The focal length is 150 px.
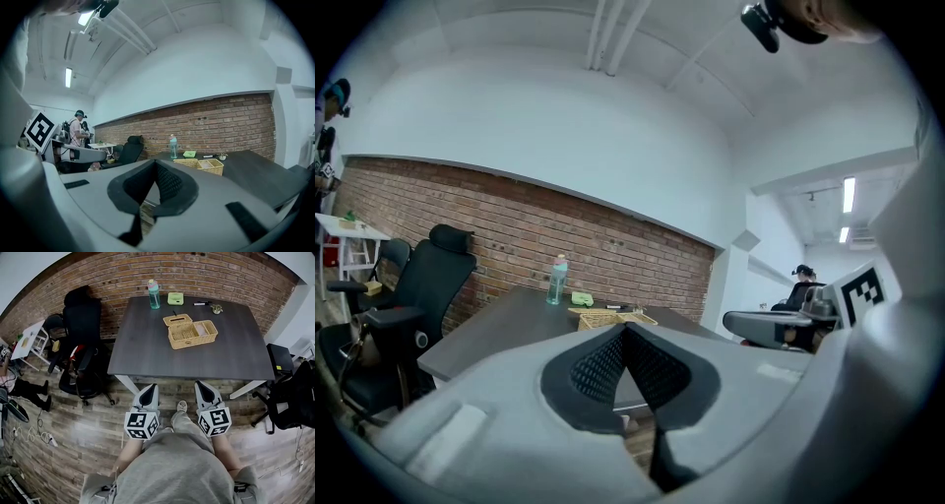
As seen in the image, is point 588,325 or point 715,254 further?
point 715,254

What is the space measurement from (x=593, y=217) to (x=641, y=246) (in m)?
0.43

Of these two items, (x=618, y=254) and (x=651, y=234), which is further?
(x=651, y=234)

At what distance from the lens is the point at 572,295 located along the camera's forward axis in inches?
35.49

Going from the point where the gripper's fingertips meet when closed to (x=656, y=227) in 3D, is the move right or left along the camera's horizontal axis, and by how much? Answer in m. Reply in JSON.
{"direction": "right", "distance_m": 0.241}

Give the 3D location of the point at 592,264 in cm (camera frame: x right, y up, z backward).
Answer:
(-25.3, -9.9, -103.4)

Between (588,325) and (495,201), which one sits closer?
(588,325)

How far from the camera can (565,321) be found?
1.931 ft

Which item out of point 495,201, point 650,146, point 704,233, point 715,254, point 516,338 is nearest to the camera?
point 516,338

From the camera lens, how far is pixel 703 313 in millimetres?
1414

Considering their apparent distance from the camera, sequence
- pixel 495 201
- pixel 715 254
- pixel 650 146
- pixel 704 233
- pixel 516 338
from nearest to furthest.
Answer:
pixel 516 338, pixel 495 201, pixel 650 146, pixel 704 233, pixel 715 254

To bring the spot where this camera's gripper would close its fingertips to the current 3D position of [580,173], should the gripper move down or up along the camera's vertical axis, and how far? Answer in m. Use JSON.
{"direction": "up", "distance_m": 0.548}

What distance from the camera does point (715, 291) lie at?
1.39 meters

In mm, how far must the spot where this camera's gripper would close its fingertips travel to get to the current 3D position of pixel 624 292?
1046

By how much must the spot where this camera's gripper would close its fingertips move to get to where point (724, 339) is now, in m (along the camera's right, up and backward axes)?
(0.567, -0.477, -0.608)

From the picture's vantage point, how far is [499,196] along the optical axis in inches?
31.21

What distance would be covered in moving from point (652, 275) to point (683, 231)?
45.2 cm

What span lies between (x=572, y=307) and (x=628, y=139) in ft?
4.09

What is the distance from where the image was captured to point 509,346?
1.005 feet

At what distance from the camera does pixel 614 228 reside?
1.10 meters

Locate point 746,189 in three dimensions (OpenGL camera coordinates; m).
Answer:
(1.258, 0.646, -1.260)

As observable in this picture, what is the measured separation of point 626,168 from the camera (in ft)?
3.25

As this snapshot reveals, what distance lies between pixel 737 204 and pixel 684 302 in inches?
45.92

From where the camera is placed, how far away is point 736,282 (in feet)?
4.46

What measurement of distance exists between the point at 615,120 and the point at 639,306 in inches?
55.29

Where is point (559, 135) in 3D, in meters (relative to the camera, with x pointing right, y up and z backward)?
(-0.469, 0.784, -0.807)

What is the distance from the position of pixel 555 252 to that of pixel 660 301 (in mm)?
946
